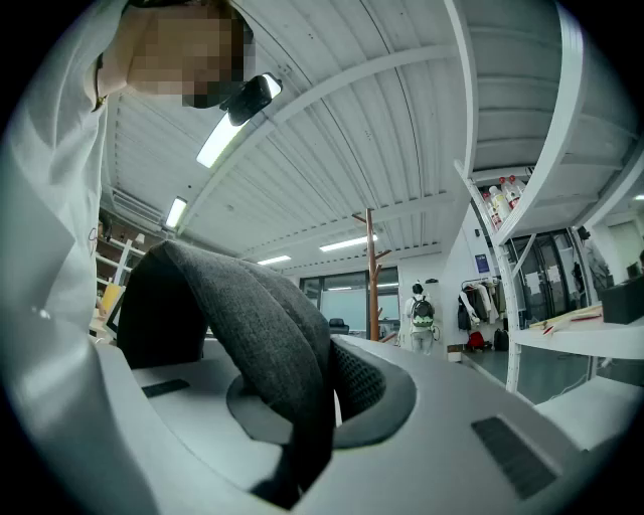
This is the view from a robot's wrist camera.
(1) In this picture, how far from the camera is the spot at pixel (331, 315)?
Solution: Approximately 188.0 inches.
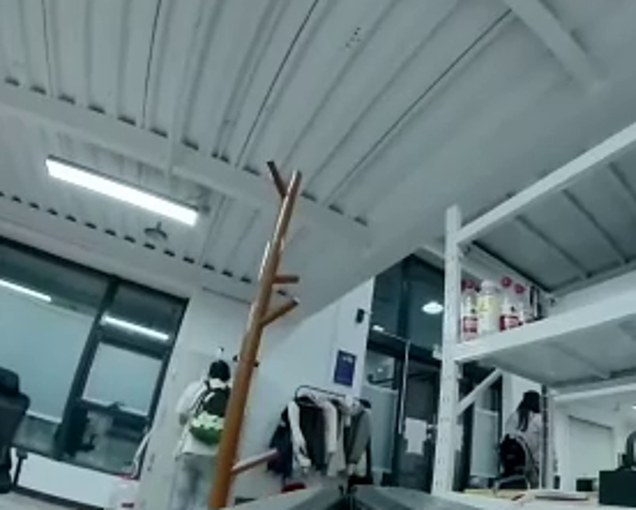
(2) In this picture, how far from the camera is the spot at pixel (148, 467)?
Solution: Approximately 104.3 inches.
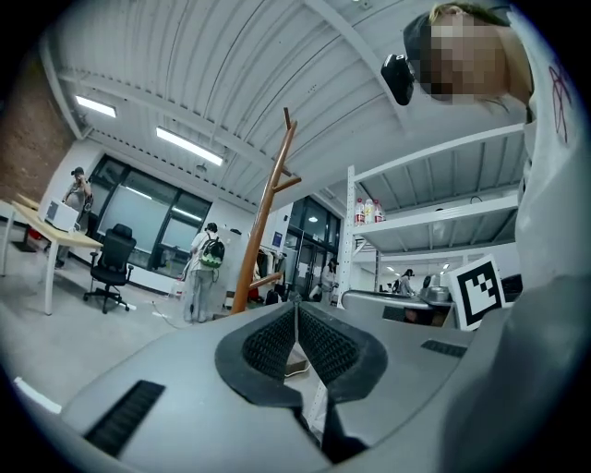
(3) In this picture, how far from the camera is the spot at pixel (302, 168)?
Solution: Approximately 92.3 inches.
